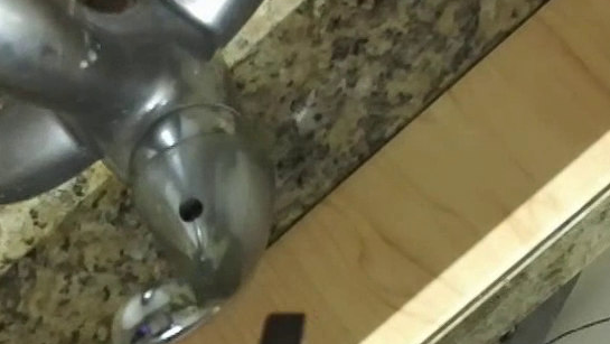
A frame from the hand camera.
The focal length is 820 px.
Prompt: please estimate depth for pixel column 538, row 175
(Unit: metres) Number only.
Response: 0.274

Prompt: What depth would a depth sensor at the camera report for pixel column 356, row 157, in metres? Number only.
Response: 0.313

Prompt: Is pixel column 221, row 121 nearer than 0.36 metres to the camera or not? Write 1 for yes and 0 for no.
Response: 1

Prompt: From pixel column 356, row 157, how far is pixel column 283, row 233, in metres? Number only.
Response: 0.041

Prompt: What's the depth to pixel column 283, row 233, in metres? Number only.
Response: 0.319

